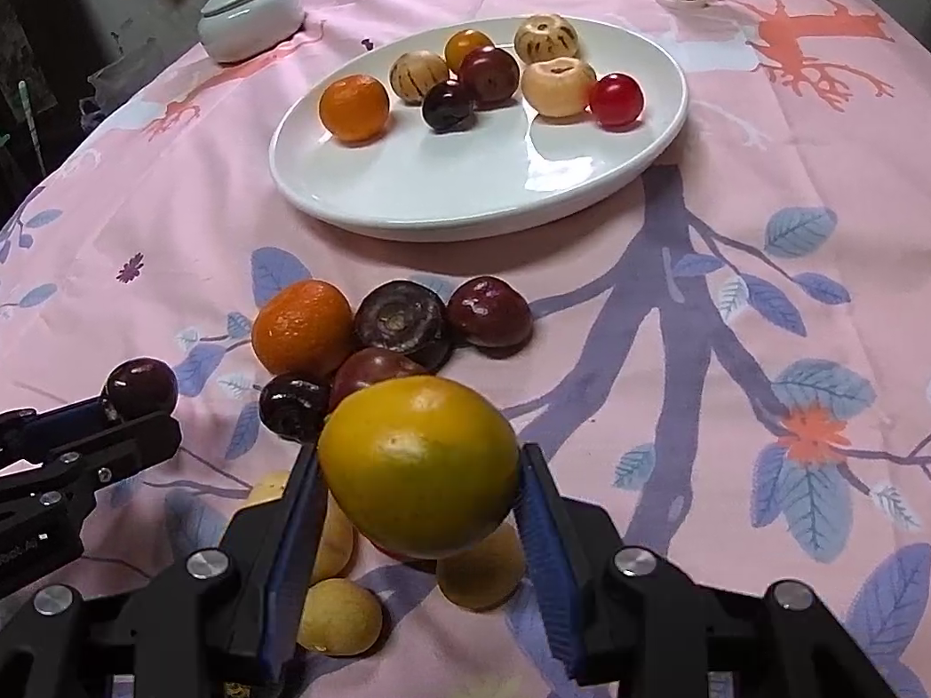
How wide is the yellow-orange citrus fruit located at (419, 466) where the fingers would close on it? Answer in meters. 0.04 meters
